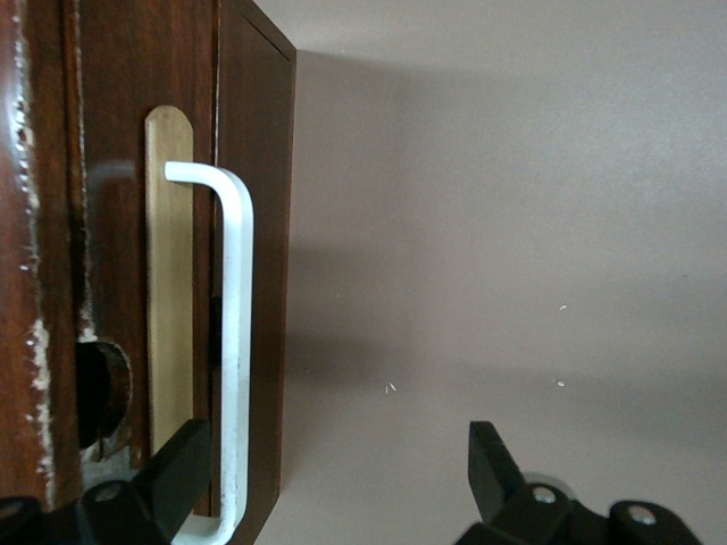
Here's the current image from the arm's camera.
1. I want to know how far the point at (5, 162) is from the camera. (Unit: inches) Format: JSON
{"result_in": 4.5}
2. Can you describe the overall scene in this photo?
A dark reddish-brown wooden piece of furniture with a white handle mounted over a tan strip stands on the left, and its wood looks worn and chipped along the edges. The rest of the view is a plain greyish surface with soft shadows and a few pale specks. Two black gripper fingers reach in from the bottom.
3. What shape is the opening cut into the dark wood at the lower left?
Round
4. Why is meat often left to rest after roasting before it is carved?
Resting helps the meat hold on to its juices when it is cut.
